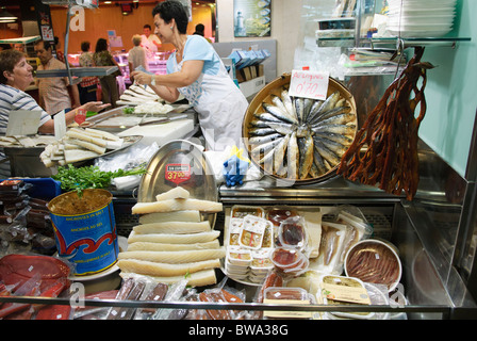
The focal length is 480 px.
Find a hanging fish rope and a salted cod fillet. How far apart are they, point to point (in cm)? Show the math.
Hanging fish rope: at (391, 135), depth ≈ 141.9 cm
Salted cod fillet: at (175, 256), depth ≈ 151.3 cm
Gap in the image plane ≈ 74.4 cm
Depth gap = 151.3 - 141.9 = 9.4 cm
Distance = √(gap in the image plane² + depth gap²) = √(74.4² + 9.4²) = 75.0 cm
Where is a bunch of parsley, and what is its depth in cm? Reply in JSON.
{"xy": [89, 177], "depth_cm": 169.8}
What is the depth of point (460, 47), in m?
1.338
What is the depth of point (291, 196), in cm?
169.1
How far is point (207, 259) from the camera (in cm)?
153.7
